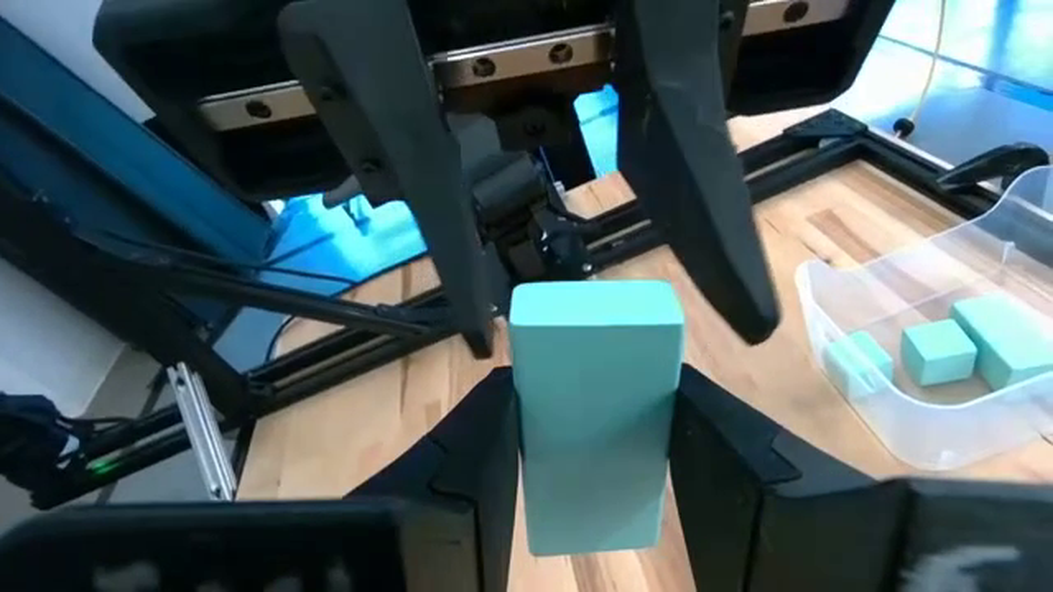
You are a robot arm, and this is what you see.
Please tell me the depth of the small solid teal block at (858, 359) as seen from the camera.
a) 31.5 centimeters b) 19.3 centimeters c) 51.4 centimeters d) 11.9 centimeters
a)
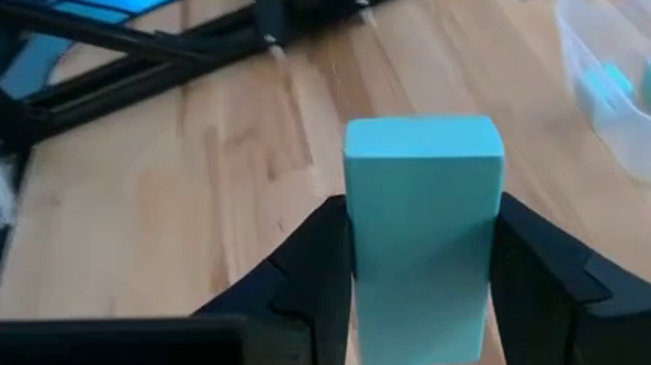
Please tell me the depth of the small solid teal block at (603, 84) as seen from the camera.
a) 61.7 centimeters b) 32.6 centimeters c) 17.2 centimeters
b)
